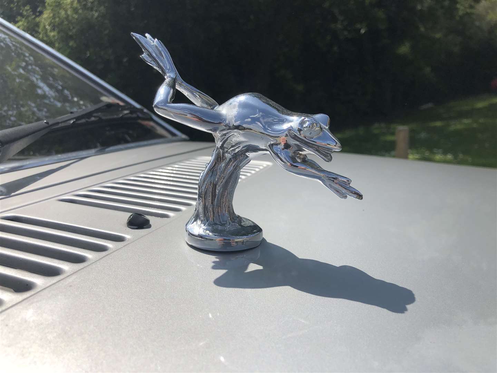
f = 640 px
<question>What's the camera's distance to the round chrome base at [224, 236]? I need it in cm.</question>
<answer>31.8 centimetres</answer>
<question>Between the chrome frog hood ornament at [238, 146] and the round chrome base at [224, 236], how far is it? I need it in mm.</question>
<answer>45 millimetres</answer>
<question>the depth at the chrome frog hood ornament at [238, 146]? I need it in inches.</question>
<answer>12.1 inches</answer>
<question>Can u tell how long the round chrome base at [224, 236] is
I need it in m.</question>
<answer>0.038 metres</answer>
